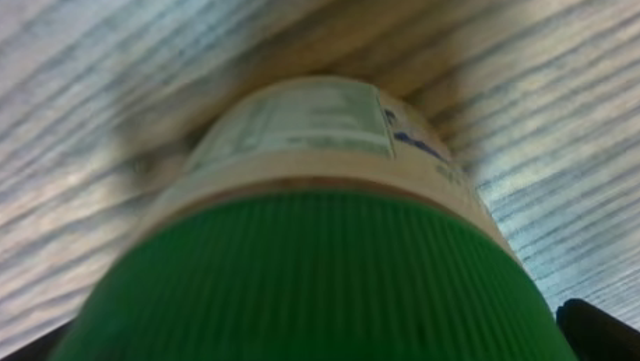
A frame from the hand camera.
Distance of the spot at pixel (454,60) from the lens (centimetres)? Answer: about 10.6 centimetres
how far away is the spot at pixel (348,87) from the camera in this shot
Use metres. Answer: about 0.102 metres
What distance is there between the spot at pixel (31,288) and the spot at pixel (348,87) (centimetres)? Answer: about 10.8 centimetres
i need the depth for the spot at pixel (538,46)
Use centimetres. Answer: about 10.4 centimetres
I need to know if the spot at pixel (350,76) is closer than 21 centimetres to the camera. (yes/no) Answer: yes
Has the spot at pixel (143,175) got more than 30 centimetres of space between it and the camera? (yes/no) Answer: no
